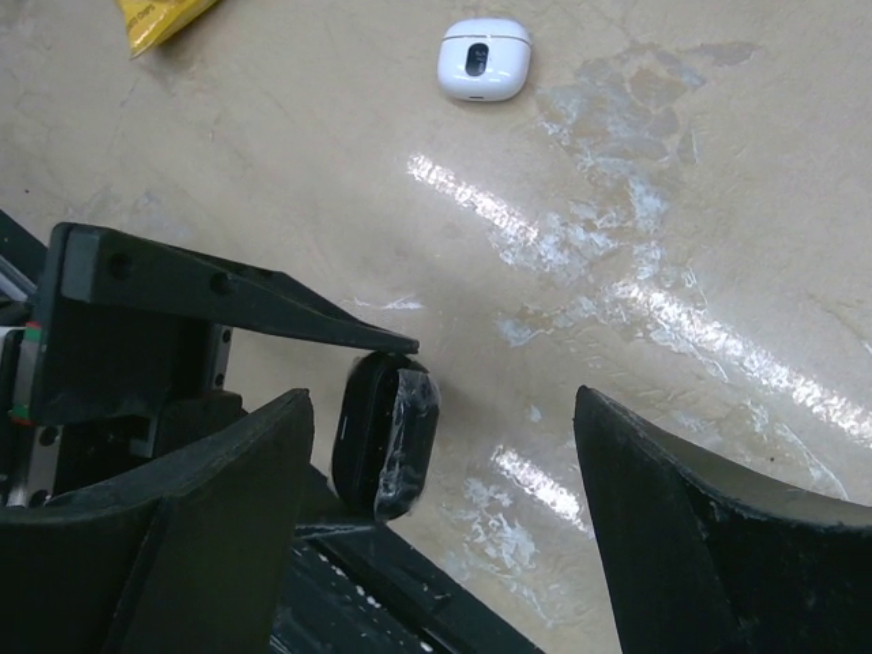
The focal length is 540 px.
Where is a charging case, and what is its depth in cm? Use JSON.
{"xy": [485, 51], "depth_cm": 30.0}
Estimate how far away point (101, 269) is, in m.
0.153
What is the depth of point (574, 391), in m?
0.298
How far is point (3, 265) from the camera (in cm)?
43.0
